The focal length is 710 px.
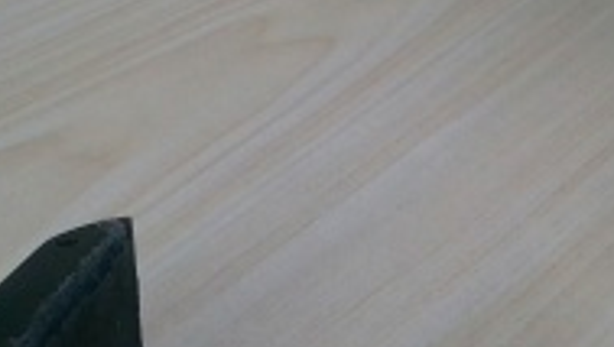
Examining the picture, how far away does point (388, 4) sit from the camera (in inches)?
9.59

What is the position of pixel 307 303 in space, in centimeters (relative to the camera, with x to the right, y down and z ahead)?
(0.0, 3.1, 16.9)

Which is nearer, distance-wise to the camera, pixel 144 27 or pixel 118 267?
pixel 118 267

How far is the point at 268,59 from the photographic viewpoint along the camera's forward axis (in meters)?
0.222

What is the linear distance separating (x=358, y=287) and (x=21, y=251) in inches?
3.27

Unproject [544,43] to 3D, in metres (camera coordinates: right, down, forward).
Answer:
(0.079, -0.043, 0.236)

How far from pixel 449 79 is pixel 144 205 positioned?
0.102 metres

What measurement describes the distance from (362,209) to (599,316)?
66 millimetres

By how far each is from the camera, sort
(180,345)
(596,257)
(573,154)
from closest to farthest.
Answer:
1. (180,345)
2. (596,257)
3. (573,154)

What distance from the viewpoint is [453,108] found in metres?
0.214

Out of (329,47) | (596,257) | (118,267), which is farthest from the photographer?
(329,47)

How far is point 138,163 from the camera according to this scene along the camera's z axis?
193 mm

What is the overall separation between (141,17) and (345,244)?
0.347 ft

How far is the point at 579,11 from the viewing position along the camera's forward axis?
249 mm

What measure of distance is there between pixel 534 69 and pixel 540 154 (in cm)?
3.7

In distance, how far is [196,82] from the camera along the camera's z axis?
0.701 feet

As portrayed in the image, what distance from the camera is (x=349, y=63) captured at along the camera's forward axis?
224 mm

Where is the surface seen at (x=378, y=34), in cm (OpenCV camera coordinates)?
(2.4, -4.5, 23.3)

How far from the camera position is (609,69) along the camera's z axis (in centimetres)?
23.0

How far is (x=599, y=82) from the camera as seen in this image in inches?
8.87

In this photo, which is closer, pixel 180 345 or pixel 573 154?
pixel 180 345

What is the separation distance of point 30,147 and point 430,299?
114 millimetres

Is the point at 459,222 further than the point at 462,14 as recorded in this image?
No
